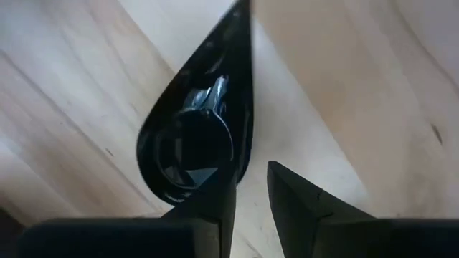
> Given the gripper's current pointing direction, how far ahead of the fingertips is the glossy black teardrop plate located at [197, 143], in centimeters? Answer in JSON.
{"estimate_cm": 0.9}
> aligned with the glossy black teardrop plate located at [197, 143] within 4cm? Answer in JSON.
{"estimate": true}
